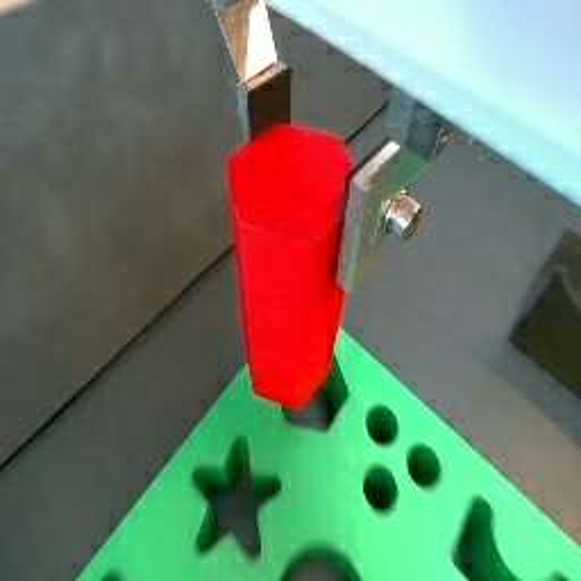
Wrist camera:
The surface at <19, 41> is 15.3 cm above the table.
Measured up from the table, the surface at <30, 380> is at 2.7 cm.
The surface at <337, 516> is 4.8 cm above the table.
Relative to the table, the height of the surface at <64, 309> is 4.3 cm.
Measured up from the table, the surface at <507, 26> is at 25.0 cm.
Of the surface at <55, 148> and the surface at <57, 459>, the surface at <57, 459> is lower.
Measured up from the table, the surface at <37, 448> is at 0.0 cm.
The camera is 27.8 cm above the table.
